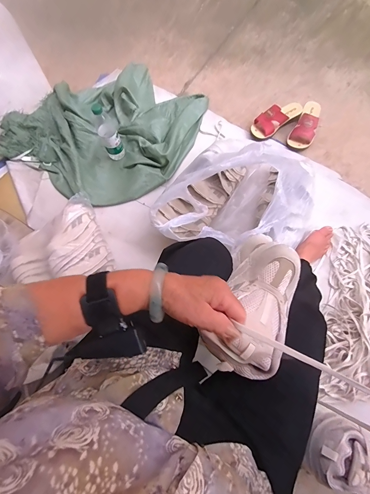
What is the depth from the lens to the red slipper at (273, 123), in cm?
102.2
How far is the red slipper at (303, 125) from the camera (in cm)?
100.8
